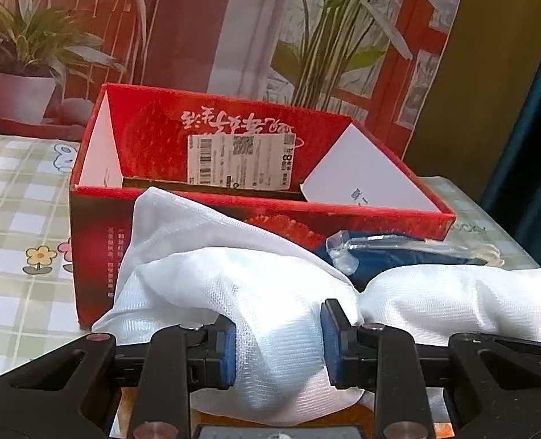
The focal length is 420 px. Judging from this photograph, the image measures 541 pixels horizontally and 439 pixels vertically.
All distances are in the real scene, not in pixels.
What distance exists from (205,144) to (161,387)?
17.31 inches

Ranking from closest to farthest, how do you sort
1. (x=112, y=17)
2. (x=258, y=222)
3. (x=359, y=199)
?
1. (x=258, y=222)
2. (x=359, y=199)
3. (x=112, y=17)

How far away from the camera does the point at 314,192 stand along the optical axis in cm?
53.3

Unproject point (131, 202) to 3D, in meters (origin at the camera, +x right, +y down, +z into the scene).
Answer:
(-0.089, -0.011, 0.260)

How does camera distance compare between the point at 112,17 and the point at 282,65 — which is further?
the point at 282,65

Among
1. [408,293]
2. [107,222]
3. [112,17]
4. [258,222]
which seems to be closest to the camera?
[408,293]

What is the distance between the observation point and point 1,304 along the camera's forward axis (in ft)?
0.999

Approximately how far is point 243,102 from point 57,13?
0.379 m

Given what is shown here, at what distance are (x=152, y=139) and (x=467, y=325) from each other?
1.322 ft

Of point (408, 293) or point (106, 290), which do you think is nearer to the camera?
point (408, 293)

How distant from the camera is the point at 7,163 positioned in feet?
1.580

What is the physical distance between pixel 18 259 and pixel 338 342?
0.355m

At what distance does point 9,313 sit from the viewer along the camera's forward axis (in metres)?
0.301

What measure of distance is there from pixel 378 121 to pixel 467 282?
0.629m

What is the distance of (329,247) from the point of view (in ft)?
0.791

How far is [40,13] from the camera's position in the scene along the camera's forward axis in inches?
21.91

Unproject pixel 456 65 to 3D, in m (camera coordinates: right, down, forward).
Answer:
(0.359, -0.297, 0.724)

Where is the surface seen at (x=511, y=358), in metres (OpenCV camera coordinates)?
(0.055, 0.033, 0.083)

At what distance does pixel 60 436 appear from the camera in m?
0.055

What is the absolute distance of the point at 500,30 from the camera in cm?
69.6

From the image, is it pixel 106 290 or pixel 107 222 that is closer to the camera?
pixel 107 222

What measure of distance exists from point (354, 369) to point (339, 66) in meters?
0.668

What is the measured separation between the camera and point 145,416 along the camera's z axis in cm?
6.5
